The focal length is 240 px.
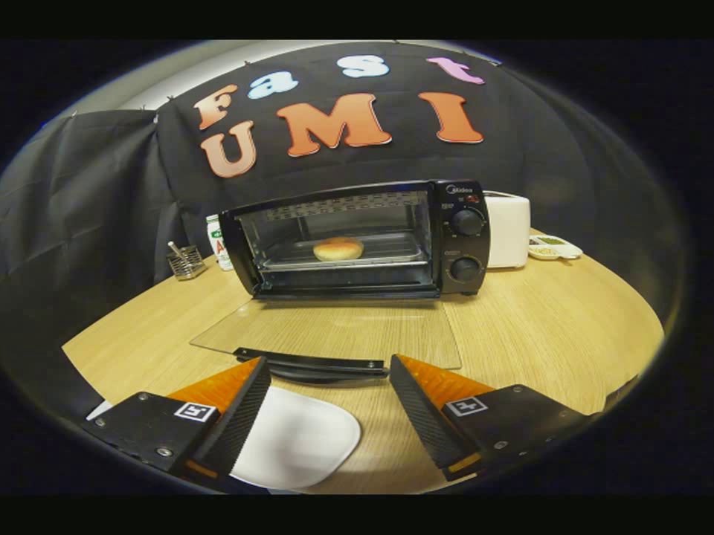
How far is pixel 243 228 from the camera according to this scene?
0.348m

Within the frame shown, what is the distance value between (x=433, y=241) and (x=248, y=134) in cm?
91.5

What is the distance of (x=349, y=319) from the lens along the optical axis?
33.0 centimetres

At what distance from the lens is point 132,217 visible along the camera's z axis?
705 millimetres

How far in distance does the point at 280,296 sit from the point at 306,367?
0.200 m

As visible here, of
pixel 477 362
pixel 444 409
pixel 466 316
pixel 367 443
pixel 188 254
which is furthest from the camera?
pixel 188 254

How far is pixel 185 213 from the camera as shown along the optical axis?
990mm

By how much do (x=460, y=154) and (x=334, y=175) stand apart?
1.534ft

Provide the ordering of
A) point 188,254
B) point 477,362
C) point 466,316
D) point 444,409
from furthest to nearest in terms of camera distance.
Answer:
1. point 188,254
2. point 466,316
3. point 477,362
4. point 444,409

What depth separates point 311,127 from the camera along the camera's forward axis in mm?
718

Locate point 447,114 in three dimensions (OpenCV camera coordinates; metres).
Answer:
(0.337, -0.606, 0.612)

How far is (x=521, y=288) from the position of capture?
0.330 meters

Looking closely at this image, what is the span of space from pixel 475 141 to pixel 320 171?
58.8 cm

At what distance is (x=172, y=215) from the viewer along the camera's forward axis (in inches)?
36.56

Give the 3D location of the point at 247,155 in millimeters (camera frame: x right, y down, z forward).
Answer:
(-437, -541, 813)

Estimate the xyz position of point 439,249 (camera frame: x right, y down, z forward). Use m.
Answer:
(0.104, -0.026, 0.290)

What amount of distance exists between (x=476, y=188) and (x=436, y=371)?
232 mm

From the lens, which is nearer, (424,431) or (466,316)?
(424,431)

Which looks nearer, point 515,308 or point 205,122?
point 515,308

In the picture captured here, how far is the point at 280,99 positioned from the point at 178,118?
61.8cm

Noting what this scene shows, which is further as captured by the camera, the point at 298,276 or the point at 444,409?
the point at 298,276

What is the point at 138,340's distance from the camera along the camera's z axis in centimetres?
27.9

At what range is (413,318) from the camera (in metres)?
0.310
